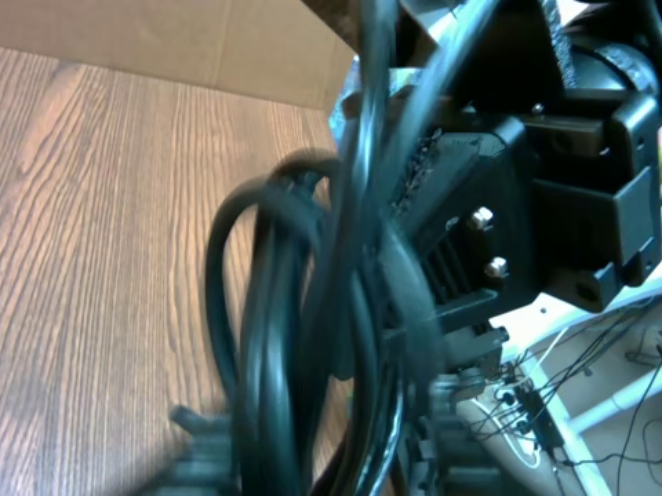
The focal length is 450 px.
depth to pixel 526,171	13.1 cm
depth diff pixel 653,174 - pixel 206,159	-51.8 cm
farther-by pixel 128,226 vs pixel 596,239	39.0 cm
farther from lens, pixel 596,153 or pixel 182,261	pixel 182,261
